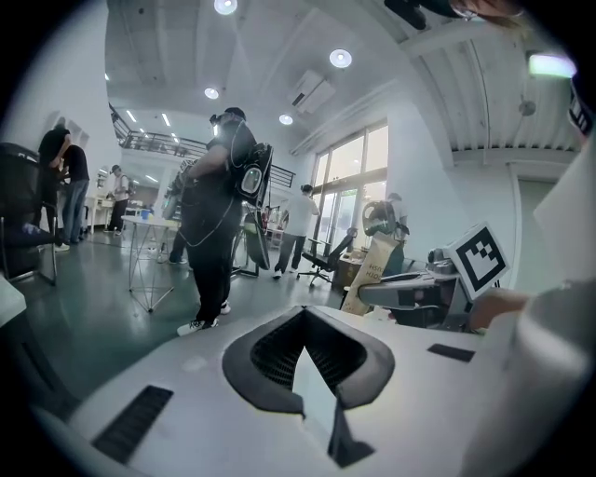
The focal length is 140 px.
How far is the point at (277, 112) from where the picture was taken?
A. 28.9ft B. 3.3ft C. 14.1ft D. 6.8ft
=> C. 14.1ft
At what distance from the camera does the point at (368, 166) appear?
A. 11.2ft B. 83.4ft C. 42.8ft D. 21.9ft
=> A. 11.2ft
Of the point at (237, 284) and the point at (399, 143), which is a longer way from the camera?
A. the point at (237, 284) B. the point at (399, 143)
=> B. the point at (399, 143)
